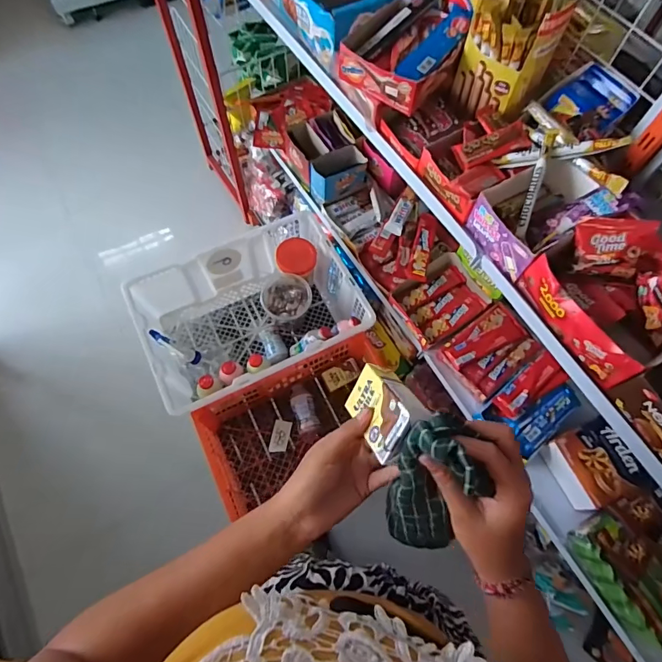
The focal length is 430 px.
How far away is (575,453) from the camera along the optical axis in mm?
827

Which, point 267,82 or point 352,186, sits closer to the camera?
point 352,186

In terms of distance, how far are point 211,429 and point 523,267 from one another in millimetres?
704

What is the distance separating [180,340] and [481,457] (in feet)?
2.947

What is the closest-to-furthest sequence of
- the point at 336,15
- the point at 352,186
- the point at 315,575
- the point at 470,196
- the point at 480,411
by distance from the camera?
the point at 315,575, the point at 470,196, the point at 336,15, the point at 480,411, the point at 352,186

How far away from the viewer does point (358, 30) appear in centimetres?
68.8

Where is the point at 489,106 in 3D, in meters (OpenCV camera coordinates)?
(0.255, -0.361, 0.674)

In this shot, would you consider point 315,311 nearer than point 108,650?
No

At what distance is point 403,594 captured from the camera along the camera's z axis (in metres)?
0.422

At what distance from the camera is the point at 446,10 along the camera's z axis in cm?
70.5

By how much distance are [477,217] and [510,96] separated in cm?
21.1

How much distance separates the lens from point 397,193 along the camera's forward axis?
3.626ft

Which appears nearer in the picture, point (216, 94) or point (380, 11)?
point (380, 11)

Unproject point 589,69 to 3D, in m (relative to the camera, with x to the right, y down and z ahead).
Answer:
(0.397, -0.401, 0.639)

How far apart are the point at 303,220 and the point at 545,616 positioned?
0.925 meters

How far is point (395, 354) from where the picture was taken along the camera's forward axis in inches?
50.00

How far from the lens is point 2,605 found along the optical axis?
1127 mm

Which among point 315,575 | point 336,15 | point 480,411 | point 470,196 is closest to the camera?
point 315,575

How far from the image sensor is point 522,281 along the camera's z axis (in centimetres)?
59.4

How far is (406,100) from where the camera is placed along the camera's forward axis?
2.117 feet

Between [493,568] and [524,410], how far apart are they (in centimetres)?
62.1

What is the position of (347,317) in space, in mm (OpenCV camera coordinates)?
(43, -35, 1076)

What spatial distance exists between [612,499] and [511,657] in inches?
23.17
